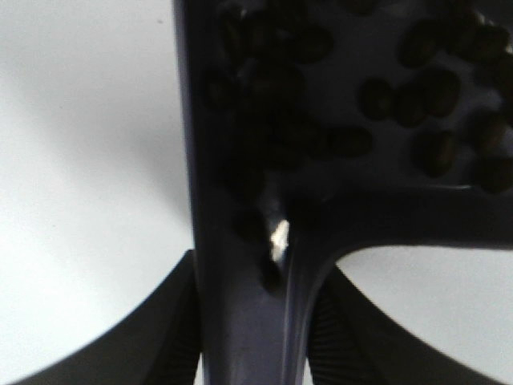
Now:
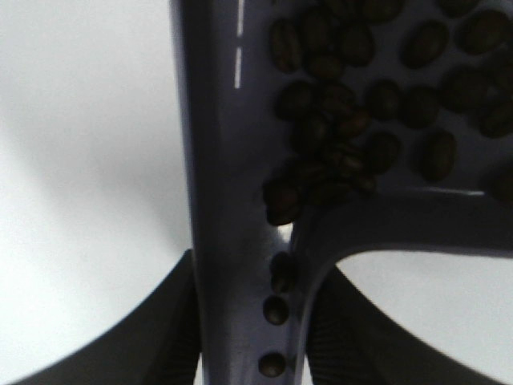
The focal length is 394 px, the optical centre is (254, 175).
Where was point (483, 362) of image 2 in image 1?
out of view
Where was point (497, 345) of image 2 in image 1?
out of view
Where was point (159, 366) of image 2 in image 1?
on the gripper
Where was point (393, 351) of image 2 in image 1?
on the gripper
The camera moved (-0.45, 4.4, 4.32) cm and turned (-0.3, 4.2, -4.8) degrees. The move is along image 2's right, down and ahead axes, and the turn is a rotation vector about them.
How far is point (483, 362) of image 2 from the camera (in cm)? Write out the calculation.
Same point in image 1: out of view, so can't triangulate
Estimated depth ≈ 13.9 cm
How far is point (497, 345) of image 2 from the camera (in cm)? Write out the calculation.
Same point in image 1: out of view, so can't triangulate
Estimated depth ≈ 13.4 cm
